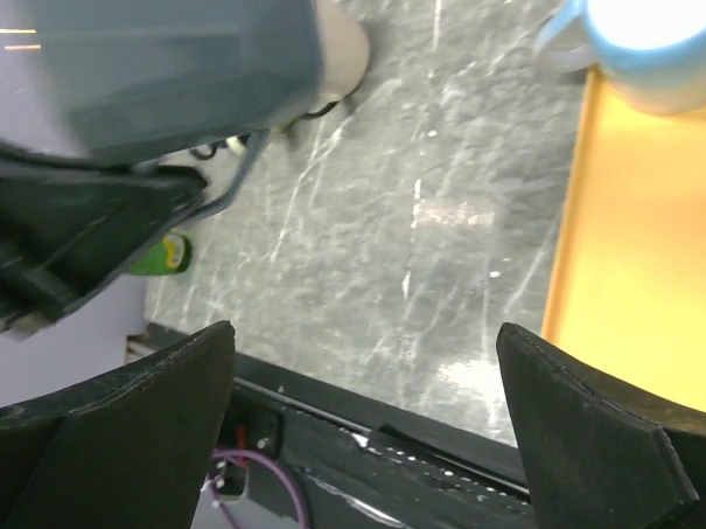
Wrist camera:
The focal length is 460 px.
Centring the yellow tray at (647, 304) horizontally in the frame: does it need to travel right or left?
left
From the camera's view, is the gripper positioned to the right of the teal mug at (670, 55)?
nope
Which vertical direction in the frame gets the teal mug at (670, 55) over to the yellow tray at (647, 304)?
down
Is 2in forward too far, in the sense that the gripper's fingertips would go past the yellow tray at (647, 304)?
nope
